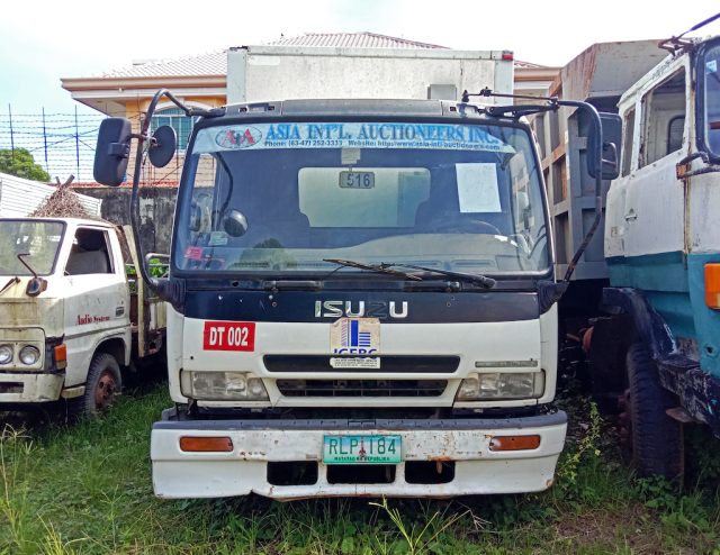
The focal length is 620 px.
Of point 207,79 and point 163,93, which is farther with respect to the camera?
point 207,79

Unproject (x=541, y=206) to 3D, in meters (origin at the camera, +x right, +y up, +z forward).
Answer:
(0.99, 0.39, 3.40)

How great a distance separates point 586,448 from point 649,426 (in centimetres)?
59

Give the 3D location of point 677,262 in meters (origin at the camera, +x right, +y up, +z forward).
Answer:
(1.73, 0.08, 3.40)

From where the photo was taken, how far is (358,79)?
4.29 m

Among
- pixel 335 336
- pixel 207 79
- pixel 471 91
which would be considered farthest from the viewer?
pixel 207 79

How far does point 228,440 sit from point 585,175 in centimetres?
370

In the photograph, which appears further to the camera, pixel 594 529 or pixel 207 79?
pixel 207 79

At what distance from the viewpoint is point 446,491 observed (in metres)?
3.12

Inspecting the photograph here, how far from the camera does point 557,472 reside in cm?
396

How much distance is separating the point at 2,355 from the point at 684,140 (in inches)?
191

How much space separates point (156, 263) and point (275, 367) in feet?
14.6

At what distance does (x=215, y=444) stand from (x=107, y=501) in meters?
1.30

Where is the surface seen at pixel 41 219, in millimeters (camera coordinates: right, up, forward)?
(-2792, 507, 5461)

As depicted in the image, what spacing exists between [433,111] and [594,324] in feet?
7.55

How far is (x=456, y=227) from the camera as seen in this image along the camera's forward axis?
3.36 metres

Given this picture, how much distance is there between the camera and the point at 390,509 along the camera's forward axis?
352cm

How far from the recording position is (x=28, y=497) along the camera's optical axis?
3965mm

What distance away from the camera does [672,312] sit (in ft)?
11.8

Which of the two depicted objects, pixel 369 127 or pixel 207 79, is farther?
pixel 207 79

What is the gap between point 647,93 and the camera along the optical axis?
3.98 metres

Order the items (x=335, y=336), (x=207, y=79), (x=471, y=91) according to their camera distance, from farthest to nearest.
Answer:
1. (x=207, y=79)
2. (x=471, y=91)
3. (x=335, y=336)

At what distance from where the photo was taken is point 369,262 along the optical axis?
321cm
